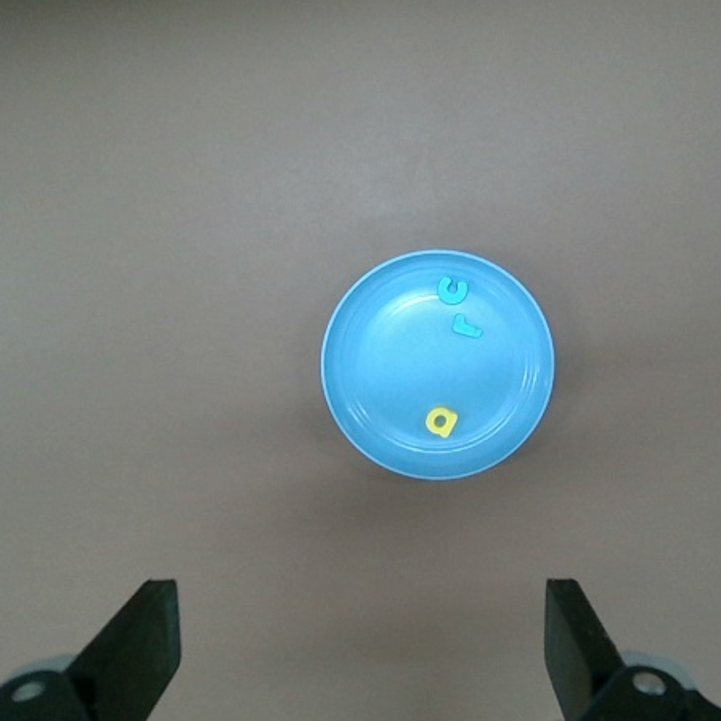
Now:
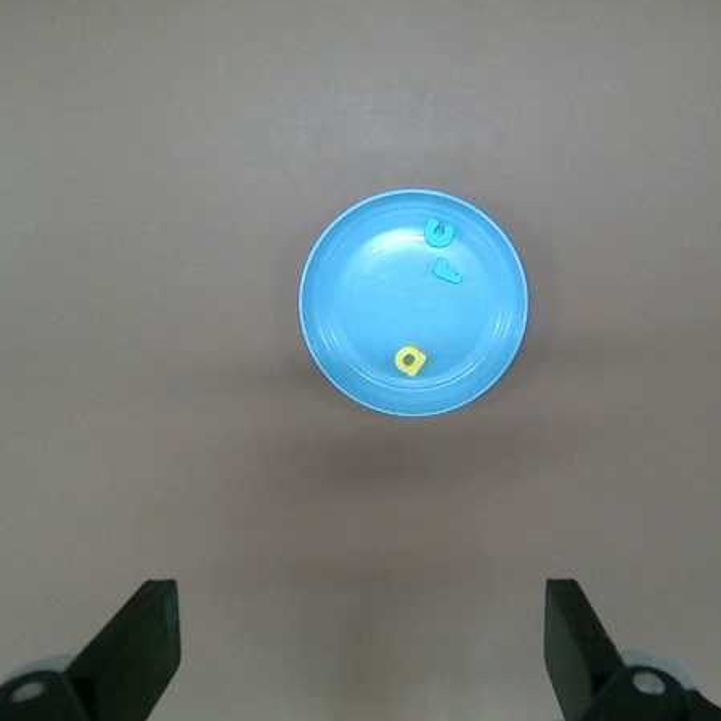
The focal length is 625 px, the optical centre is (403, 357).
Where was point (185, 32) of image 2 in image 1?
[176, 133]
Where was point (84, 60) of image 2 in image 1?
[82, 174]
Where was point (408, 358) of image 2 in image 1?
[439, 420]
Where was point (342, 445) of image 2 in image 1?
[385, 517]
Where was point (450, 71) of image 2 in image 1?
[440, 130]
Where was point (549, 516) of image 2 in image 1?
[609, 561]
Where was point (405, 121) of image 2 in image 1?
[402, 184]
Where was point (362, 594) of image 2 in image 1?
[426, 669]
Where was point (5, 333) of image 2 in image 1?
[35, 449]
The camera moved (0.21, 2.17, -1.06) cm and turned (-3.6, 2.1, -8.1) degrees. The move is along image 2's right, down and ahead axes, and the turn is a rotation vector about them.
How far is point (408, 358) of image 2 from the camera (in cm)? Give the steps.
Match in image 1: (439, 420)
Lens distortion: small
With the camera's turn undone = (439, 420) rotated by (3.6, -2.1, 8.1) degrees = (410, 383)
Parallax in y = 383 − 358 = 25 px
Pixels from centre = 383 − 357 = 26 px
Depth = (focal length × move down − pixels from centre × move ahead) ÷ parallax = (625 × 2.17 − 26 × (-1.06)) ÷ 25 = (1356.25 − (-27.56)) ÷ 25 = 1383.81 ÷ 25 = 55.4 cm
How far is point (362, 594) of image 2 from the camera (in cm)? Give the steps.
Match in image 1: (426, 669)
Lens distortion: small
With the camera's turn undone = (426, 669) rotated by (3.6, -2.1, 8.1) degrees = (363, 620)
Parallax in y = 620 − 594 = 26 px
Pixels from centre = 620 − 357 = 263 px
Depth = (focal length × move down − pixels from centre × move ahead) ÷ parallax = (625 × 2.17 − 263 × (-1.06)) ÷ 26 = (1356.25 − (-278.78)) ÷ 26 = 1635.03 ÷ 26 = 62.9 cm
